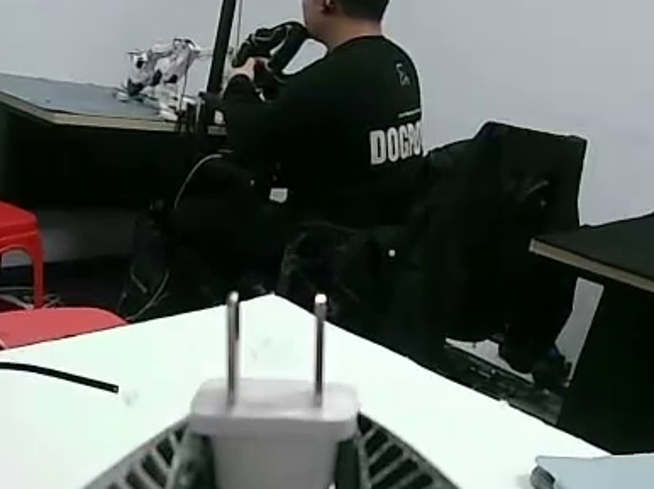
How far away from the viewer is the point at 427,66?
2.370 meters

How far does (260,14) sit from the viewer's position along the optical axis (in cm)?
262.2

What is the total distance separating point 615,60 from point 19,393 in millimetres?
1837

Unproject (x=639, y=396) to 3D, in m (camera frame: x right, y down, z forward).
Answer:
(0.624, 0.306, 1.563)

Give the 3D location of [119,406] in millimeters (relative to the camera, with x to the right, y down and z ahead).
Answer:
(-146, 115, 528)

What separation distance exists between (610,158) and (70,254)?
154.5 cm

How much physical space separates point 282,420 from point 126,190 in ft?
7.464

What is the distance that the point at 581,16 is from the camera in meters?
2.058

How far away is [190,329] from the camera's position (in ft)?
2.219

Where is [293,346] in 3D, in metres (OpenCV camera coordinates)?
(-0.029, 0.091, 0.680)

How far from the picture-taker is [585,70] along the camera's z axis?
2059mm

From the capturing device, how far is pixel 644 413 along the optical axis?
157.4cm

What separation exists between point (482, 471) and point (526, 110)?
1788 mm

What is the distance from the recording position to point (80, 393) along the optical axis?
542 mm

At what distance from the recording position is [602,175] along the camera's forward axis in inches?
80.53

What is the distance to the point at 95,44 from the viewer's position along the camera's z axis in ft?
7.452

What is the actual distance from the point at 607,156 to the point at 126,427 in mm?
1789
